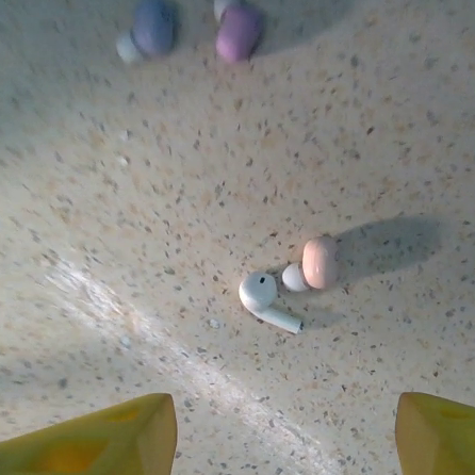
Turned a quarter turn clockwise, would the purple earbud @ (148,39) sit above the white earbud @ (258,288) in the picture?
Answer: yes
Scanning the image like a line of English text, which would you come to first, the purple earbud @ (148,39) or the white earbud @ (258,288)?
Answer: the purple earbud
